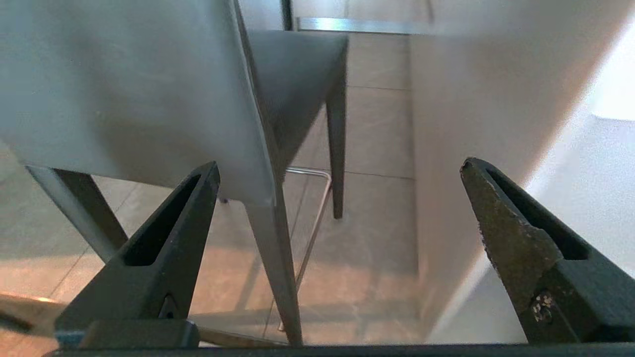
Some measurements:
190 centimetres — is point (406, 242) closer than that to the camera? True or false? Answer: True.
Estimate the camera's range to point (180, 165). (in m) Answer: 0.341 metres.
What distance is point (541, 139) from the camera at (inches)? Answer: 10.7 inches.
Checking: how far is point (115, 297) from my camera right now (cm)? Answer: 6.7 centimetres.
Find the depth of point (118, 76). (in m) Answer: 0.270 metres.
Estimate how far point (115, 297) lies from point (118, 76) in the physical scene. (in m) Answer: 0.266 metres.
